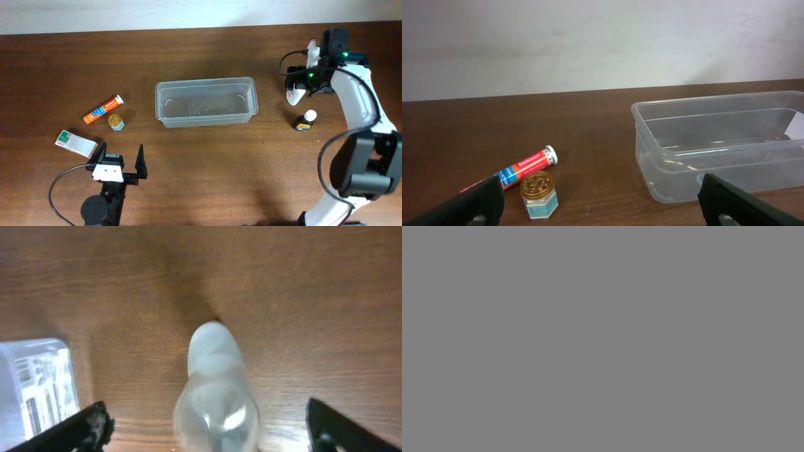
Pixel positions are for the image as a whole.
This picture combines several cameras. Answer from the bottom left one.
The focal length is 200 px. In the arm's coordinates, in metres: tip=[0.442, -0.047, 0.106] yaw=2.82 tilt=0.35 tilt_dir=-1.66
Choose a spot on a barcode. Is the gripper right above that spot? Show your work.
Barcode: pixel (38, 389)
Spot straight below the gripper: (208, 362)
Offset right in the image ~ -0.138 m
Offset up in the image ~ -0.014 m
Image right, in the arm's axes = (cos(yaw), sin(yaw)) = (cos(2.82), sin(2.82)) = (-0.949, 0.316)
Image up, in the arm's axes = (-sin(yaw), cos(yaw)) = (-0.316, -0.949)
Move = offset right * image right + offset up * image up = -0.138 * (-0.949, 0.316) + (-0.014) * (-0.316, -0.949) = (0.135, -0.030) m
Target = tip + move = (0.442, -0.047) + (0.135, -0.030) = (0.577, -0.077) m
Length of the move = sqrt(0.135**2 + (-0.030)**2) = 0.138 m
Lined up (within 0.02 m)? 0.138 >= 0.02, so no
